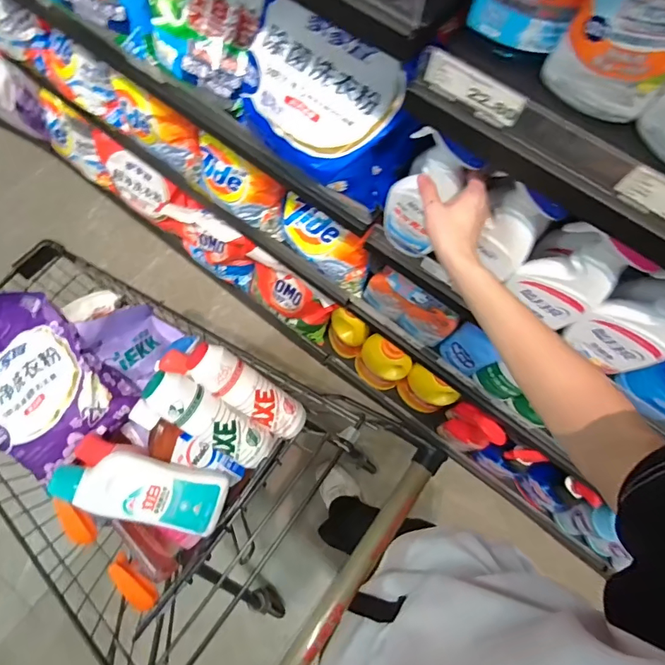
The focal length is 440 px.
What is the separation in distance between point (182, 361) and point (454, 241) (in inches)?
17.94

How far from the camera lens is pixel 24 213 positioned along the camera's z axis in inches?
70.66

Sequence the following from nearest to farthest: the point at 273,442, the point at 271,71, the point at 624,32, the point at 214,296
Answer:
the point at 624,32 < the point at 271,71 < the point at 273,442 < the point at 214,296

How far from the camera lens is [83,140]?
1.269 metres

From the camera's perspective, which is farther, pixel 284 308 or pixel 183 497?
pixel 284 308

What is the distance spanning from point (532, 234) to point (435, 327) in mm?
361

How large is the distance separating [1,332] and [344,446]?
62.1cm

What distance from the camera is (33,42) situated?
1045 mm

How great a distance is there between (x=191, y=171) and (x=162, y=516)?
0.743 metres

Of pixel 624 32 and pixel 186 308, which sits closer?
pixel 624 32

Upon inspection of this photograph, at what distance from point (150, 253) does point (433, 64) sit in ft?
4.688

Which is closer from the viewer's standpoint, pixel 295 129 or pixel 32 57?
pixel 295 129

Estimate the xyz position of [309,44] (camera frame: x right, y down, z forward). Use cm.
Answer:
(-2.8, -34.0, 51.3)

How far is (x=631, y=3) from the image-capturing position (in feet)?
1.108

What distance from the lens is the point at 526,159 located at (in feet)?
1.358

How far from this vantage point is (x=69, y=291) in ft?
2.888

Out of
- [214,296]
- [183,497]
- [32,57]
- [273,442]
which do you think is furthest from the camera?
[214,296]

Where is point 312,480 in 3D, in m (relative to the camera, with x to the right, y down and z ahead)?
(-0.060, 0.423, 1.287)

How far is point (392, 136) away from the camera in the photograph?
607mm

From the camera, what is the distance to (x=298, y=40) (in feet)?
1.673

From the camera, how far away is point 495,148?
0.432m

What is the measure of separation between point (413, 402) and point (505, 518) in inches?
17.90

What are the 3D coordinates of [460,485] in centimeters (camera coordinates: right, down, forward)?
(38.0, 45.7, 137.3)
